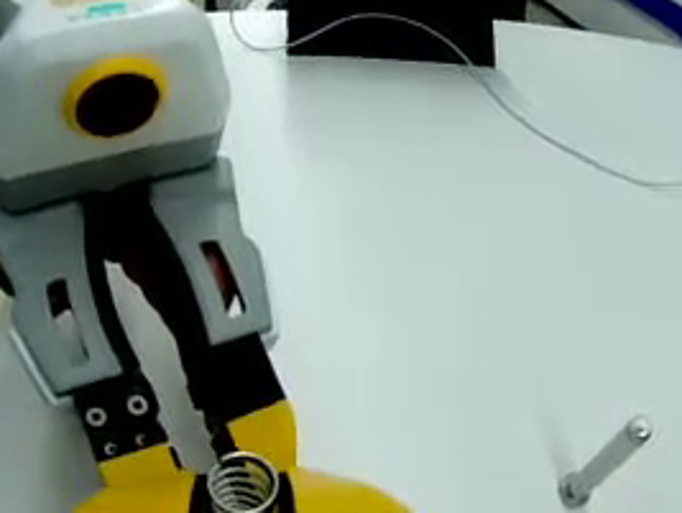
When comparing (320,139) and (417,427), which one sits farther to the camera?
(320,139)

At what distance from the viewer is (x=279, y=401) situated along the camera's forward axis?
157 millimetres

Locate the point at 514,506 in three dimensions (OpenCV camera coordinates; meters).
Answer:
(0.079, 0.108, 0.209)

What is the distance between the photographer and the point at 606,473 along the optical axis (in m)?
0.191

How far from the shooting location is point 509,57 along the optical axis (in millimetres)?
577

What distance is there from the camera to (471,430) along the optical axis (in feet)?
0.776

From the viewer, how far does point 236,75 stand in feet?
1.577

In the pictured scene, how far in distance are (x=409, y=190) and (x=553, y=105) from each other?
0.763ft

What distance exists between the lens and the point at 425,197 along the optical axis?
362mm

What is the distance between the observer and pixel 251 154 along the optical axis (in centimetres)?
38.2

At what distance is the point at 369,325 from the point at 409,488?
0.091 m

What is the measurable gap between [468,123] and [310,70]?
0.163m

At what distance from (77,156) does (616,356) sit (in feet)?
0.928

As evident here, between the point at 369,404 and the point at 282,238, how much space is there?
0.120 meters

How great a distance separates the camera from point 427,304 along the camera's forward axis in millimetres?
292

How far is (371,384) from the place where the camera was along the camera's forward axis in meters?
0.250

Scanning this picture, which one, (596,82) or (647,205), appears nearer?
(647,205)

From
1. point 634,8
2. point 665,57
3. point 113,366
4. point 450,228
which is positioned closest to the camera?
point 113,366

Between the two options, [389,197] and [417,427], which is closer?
[417,427]

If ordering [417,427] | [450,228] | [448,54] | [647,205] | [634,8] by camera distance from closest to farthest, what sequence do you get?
[417,427]
[450,228]
[647,205]
[448,54]
[634,8]

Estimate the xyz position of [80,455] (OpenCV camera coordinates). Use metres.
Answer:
(-0.109, 0.089, 0.203)

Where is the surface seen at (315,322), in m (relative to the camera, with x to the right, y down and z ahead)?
(-0.013, 0.034, 0.274)

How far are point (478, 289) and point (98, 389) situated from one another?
0.730 feet
